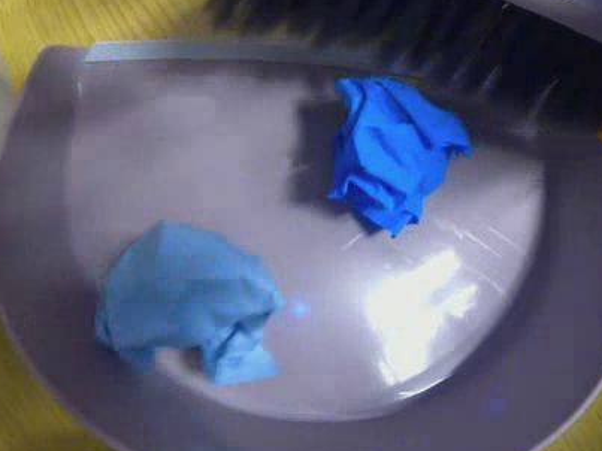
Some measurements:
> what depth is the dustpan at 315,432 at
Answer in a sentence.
Measured from the camera, the dustpan at 315,432 is 5.1 in away.
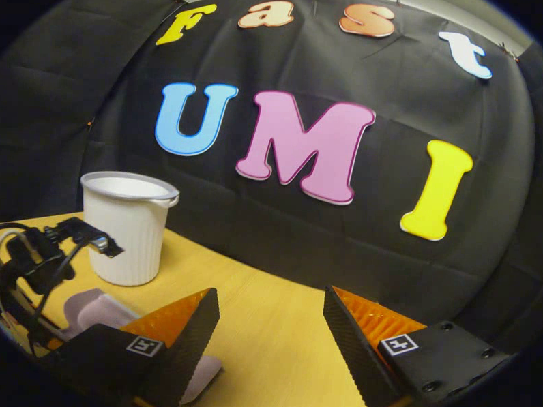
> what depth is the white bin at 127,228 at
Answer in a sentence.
Measured from the camera, the white bin at 127,228 is 13.0 in away.
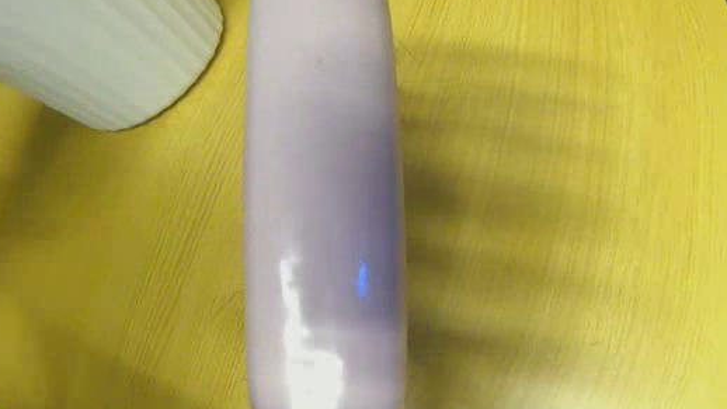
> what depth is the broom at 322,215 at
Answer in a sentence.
Measured from the camera, the broom at 322,215 is 3.6 in away.
